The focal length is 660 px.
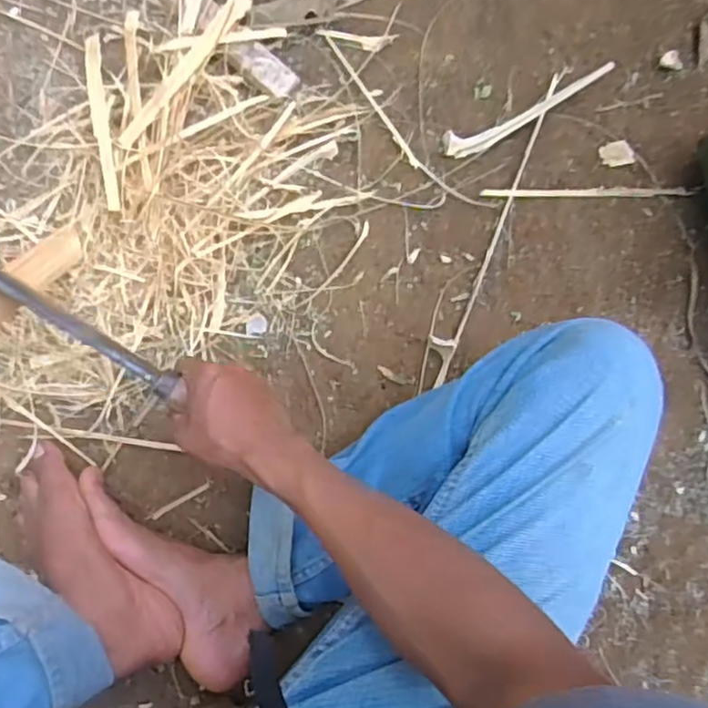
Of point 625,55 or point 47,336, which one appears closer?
point 47,336

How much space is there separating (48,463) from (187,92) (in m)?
0.368

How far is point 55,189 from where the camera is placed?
0.645 m

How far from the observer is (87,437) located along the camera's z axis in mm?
633

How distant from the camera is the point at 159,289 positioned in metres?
0.639

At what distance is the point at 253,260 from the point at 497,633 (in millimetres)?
432

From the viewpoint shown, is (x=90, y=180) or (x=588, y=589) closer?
(x=588, y=589)

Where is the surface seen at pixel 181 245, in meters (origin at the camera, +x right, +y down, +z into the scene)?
(-0.164, -0.098, 0.637)

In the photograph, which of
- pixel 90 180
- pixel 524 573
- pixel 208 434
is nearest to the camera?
pixel 524 573

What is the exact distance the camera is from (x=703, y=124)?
74.1cm

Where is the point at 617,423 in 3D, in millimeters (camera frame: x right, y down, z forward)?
(180, 50, 462)

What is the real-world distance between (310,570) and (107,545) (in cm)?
18.5

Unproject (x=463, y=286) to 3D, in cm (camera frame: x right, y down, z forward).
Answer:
(10.7, -6.2, 68.1)

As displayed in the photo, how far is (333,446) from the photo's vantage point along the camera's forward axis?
0.651 metres

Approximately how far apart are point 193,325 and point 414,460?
0.848ft

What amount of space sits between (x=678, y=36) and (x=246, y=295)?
520 millimetres

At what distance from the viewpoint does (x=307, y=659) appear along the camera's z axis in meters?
0.441

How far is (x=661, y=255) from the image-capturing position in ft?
2.368

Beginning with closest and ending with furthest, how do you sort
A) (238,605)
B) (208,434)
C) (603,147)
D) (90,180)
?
1. (208,434)
2. (238,605)
3. (90,180)
4. (603,147)

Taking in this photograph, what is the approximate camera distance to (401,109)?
2.266 feet

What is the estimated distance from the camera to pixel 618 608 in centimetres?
65.7

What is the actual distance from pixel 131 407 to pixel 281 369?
151mm

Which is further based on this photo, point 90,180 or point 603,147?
point 603,147
